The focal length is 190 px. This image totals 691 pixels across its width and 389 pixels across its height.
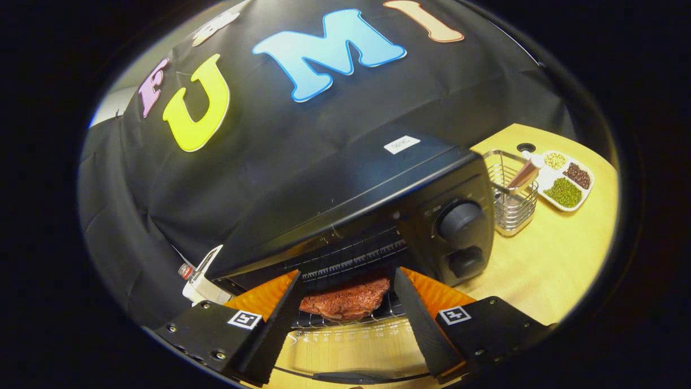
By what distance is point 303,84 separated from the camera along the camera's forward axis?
368mm

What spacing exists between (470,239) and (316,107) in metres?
0.44

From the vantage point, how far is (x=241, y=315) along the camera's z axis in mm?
60

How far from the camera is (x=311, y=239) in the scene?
114 millimetres

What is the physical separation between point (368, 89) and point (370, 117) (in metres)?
0.08

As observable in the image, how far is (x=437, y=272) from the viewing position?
146 mm

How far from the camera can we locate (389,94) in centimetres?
37.0

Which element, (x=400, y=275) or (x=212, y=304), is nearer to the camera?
(x=212, y=304)

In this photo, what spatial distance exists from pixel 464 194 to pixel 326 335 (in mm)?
270

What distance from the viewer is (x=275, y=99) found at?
0.38 metres

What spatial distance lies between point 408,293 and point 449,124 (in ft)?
1.52

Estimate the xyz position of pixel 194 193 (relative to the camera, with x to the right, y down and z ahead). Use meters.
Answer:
(-0.558, -0.008, 0.505)

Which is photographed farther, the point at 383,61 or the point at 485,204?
the point at 383,61

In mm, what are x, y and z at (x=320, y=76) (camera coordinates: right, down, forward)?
(-61, -332, 358)

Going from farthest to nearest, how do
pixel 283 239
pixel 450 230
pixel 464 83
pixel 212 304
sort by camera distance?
1. pixel 464 83
2. pixel 283 239
3. pixel 450 230
4. pixel 212 304

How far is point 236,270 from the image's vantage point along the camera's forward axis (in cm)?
14.7

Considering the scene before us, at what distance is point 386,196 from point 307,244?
0.206 feet

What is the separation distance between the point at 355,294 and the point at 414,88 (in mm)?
488

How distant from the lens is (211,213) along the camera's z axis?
545 millimetres

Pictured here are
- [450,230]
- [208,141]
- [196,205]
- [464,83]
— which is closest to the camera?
[450,230]

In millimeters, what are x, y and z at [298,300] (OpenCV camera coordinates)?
(-36, 92, 114)

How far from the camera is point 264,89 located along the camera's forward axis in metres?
0.36

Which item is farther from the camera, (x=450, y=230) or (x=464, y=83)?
(x=464, y=83)
